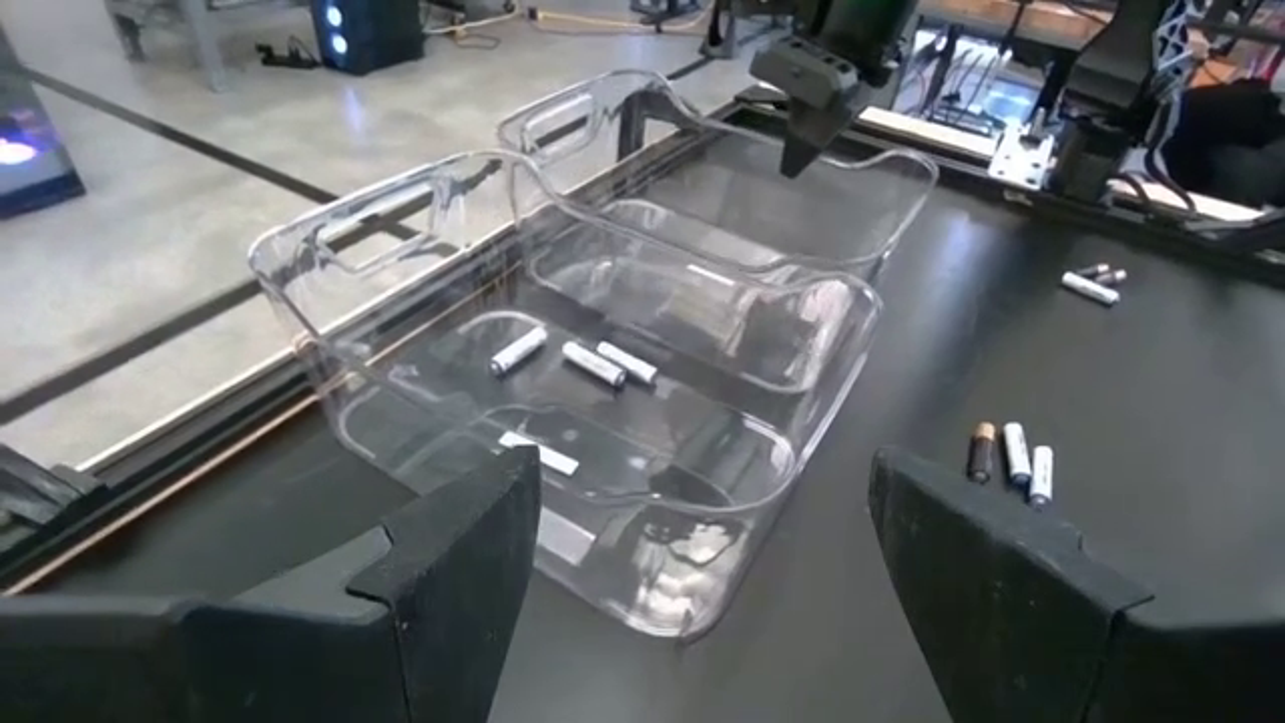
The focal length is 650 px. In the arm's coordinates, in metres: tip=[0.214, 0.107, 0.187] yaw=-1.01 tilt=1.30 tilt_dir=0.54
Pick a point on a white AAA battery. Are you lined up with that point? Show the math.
White AAA battery: pixel (525, 348)
Spot straight below the gripper: below the picture
Gap right in the picture: about -0.078 m
Gap up in the picture: about 0.256 m
Picture right, in the arm's axes = (cos(yaw), sin(yaw)) = (cos(-1.01), sin(-1.01)) = (0.532, -0.847)
Picture up, in the arm's axes = (-sin(yaw), cos(yaw)) = (0.847, 0.532)
Move = gap right * picture right + gap up * picture up = -0.078 * (0.532, -0.847) + 0.256 * (0.847, 0.532) = (0.175, 0.202) m
Target = tip + move = (0.214, 0.107) + (0.175, 0.202) = (0.389, 0.309) m
Length of the move = sqrt(0.175^2 + 0.202^2) = 0.267 m
Lined up (within 0.02 m)? 0.267 >= 0.02, so no
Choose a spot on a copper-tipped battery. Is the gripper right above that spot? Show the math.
Copper-tipped battery: pixel (984, 434)
Spot straight below the gripper: below the picture
Gap right in the picture: about 0.198 m
Gap up in the picture: about 0.211 m
Picture right, in the arm's axes = (cos(yaw), sin(yaw)) = (cos(-1.01), sin(-1.01)) = (0.532, -0.847)
Picture up, in the arm's axes = (-sin(yaw), cos(yaw)) = (0.847, 0.532)
Move = gap right * picture right + gap up * picture up = 0.198 * (0.532, -0.847) + 0.211 * (0.847, 0.532) = (0.284, -0.055) m
Target = tip + move = (0.214, 0.107) + (0.284, -0.055) = (0.498, 0.052) m
Length of the move = sqrt(0.284^2 + (-0.055)^2) = 0.289 m
Lined up (within 0.02 m)? 0.289 >= 0.02, so no
